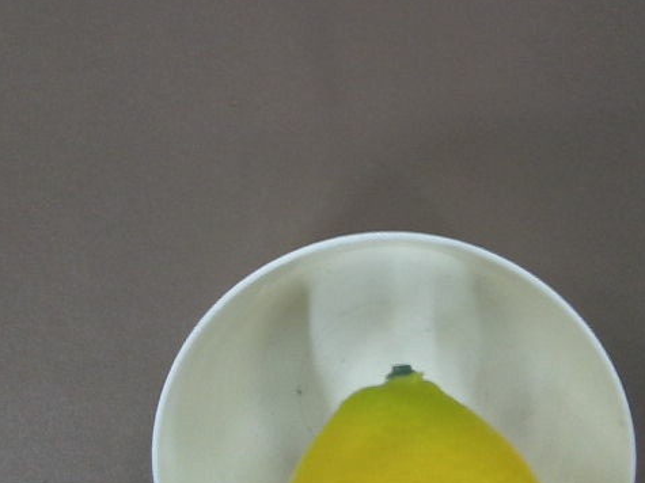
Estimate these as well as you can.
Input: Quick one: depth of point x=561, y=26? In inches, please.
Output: 7.1 inches
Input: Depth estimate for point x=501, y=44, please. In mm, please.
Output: 182 millimeters
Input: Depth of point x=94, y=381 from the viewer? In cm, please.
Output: 21.6 centimeters
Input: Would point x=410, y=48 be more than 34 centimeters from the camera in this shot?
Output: no
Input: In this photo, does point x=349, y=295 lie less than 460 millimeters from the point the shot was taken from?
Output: yes
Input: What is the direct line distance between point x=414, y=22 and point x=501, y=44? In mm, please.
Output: 27 millimeters
